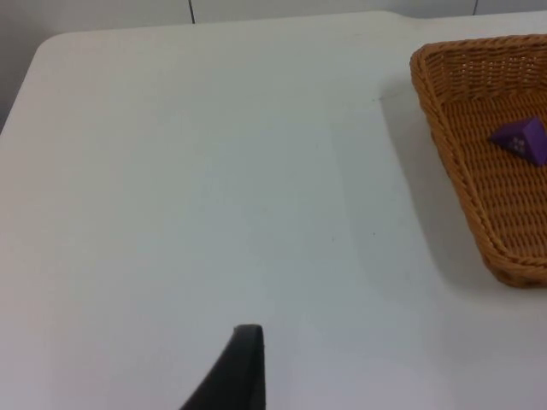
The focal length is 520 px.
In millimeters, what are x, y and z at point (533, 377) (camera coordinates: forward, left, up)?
(394, -192, -122)

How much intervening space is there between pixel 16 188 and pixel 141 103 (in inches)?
6.79

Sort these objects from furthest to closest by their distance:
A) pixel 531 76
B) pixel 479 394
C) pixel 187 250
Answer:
1. pixel 531 76
2. pixel 187 250
3. pixel 479 394

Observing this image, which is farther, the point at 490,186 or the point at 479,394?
the point at 490,186

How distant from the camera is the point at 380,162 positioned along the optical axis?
1.806 feet

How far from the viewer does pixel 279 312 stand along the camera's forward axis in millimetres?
437

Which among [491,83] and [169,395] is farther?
[491,83]

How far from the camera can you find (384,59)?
67.4cm

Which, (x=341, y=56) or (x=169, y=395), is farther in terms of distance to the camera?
(x=341, y=56)

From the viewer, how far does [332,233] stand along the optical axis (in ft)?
1.610

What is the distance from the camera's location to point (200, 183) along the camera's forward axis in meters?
0.539

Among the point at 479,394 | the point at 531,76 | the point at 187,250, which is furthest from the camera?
the point at 531,76

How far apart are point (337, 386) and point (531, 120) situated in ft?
1.081

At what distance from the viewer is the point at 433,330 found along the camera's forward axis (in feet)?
1.387

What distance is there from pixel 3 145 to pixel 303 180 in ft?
1.102

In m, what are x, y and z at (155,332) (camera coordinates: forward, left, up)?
(0.427, 0.098, -0.096)

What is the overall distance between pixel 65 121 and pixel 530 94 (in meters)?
0.535

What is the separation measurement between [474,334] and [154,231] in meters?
0.295

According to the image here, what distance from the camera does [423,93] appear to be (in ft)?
1.767

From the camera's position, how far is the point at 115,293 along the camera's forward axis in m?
0.453

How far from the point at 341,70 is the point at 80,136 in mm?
323

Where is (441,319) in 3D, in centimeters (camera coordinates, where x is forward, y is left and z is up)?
(42.8, -13.4, -8.6)

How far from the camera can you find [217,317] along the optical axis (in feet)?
1.426
